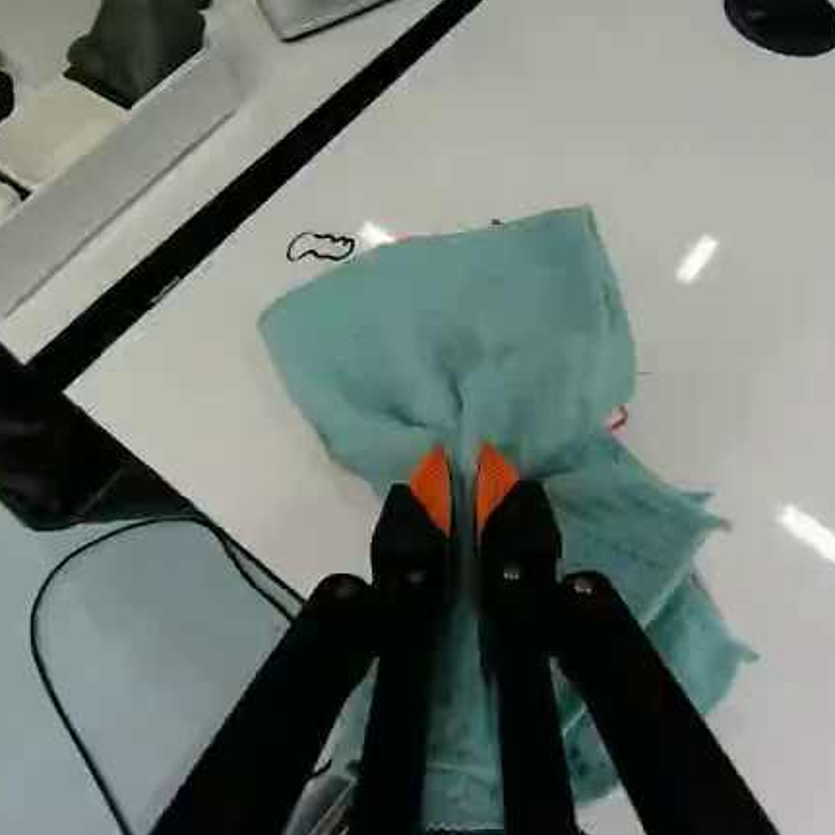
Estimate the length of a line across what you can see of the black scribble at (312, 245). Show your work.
Actual size ≈ 3.8 cm
Endpoints: (289, 247), (355, 244)
Apparent size = √((355 - 289)² + (247 - 244)²) = 66 px
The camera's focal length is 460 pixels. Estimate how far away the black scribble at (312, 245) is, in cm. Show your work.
Depth = focal length · actual size / apparent size = 460 · 3.8 / 66 = 26.5 cm
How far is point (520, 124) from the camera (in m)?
0.299
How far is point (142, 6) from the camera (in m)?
0.308
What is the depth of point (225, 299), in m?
0.253
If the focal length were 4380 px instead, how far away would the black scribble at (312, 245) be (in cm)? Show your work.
Depth = focal length · actual size / apparent size = 4380 · 3.8 / 66 = 252.2 cm
